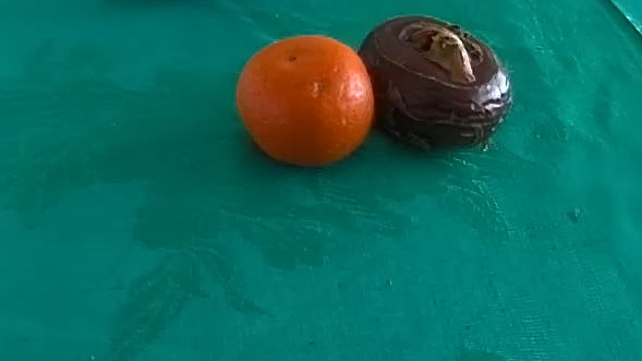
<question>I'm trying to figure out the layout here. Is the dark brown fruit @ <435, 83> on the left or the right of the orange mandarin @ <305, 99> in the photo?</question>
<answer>right</answer>
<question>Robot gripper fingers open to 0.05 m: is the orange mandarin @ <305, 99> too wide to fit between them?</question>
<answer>no</answer>
